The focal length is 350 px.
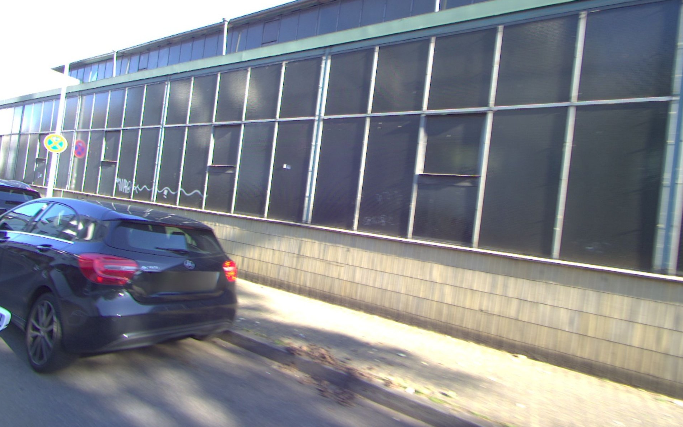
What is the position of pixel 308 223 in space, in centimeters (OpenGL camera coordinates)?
(-60, -17, -650)

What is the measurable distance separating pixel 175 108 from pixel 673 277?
32.4 feet

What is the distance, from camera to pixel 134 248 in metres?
3.20

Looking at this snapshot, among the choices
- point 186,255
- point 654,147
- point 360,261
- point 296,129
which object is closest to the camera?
point 186,255

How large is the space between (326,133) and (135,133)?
6.40 metres

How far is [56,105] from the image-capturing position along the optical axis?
12830mm

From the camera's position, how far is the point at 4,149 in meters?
15.4

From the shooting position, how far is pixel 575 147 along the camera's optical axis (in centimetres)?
444

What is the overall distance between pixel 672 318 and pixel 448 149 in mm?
3172

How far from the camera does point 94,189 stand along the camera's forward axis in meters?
10.9

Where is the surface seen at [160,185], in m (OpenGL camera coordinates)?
(-4.62, 0.69, -9.10)

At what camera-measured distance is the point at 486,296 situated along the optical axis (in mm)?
4727

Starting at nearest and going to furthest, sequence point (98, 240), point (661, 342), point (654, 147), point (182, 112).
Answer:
point (98, 240)
point (661, 342)
point (654, 147)
point (182, 112)

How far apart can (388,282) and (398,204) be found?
119 centimetres

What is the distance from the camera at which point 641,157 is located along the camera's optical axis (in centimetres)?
407

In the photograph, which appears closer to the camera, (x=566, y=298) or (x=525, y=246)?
(x=566, y=298)

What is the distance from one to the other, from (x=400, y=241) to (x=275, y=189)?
287 cm

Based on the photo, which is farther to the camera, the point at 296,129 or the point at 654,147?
the point at 296,129

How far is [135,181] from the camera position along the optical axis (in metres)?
9.78

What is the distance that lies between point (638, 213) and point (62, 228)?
244 inches

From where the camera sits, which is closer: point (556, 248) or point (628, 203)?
point (628, 203)

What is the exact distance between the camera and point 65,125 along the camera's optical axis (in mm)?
12365

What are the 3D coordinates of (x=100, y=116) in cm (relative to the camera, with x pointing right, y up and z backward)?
(-747, 287, -1109)
